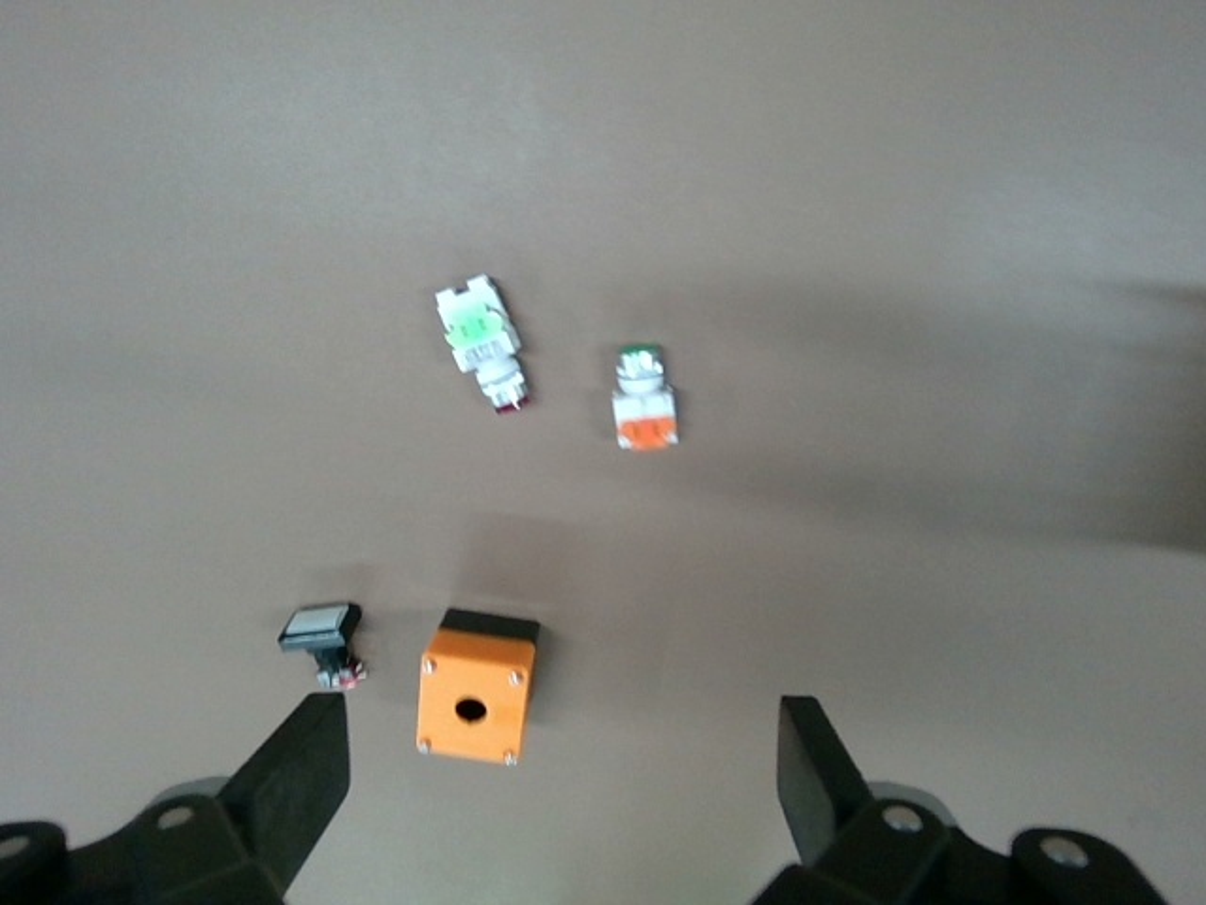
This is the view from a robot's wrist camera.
<question>Could a parallel gripper set to 20 cm close around the orange box?</question>
<answer>yes</answer>
<question>Can you tell how far the red button at pixel (479, 338) is from the camera?</question>
<answer>44.9 cm</answer>
<question>Depth of the black mushroom button at pixel (323, 634) from the viewer?</question>
<answer>51.6 cm</answer>
